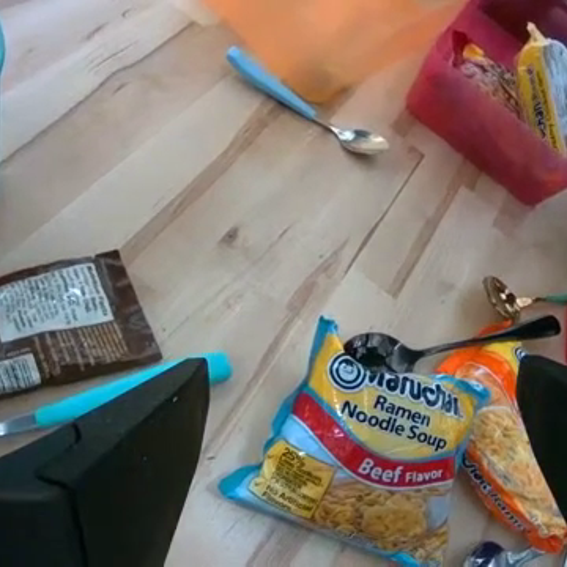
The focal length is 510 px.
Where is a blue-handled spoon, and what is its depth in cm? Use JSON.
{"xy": [363, 142], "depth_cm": 43.9}
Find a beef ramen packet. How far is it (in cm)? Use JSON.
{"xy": [352, 474], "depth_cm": 27.9}
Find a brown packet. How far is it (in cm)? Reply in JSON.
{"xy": [22, 331], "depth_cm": 27.4}
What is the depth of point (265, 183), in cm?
39.5
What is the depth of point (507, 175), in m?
0.49
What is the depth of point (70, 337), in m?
0.29
